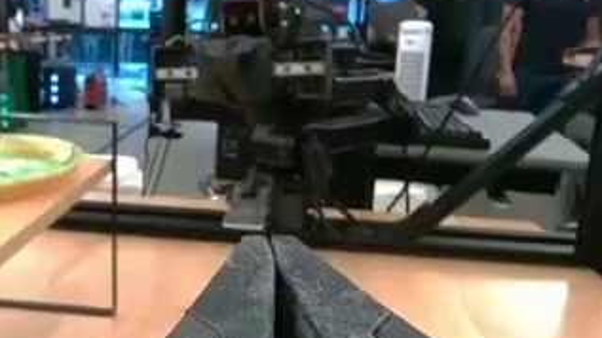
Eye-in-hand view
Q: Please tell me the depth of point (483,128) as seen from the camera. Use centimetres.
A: 129.0 cm, roughly.
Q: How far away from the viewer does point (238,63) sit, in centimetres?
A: Point (238,63) sits about 56.0 cm away.
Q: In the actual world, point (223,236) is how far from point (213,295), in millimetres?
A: I'd say 687 mm.
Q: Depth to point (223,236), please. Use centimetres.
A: Around 75.8 cm.
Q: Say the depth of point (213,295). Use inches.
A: Its depth is about 3.2 in.
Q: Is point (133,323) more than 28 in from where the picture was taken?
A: No.
